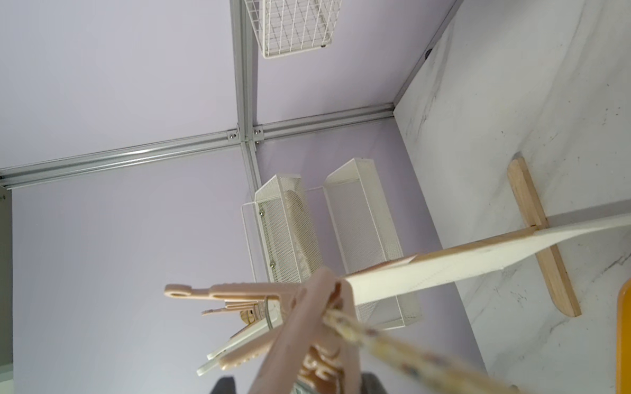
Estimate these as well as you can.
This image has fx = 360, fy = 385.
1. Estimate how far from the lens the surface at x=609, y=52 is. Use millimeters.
426
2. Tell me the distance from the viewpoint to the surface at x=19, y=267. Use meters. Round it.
0.72
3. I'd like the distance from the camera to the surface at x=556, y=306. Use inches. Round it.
22
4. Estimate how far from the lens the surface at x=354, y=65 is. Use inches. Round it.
30
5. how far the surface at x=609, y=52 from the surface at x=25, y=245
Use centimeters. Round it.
105
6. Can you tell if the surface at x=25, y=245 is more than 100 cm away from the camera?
No.
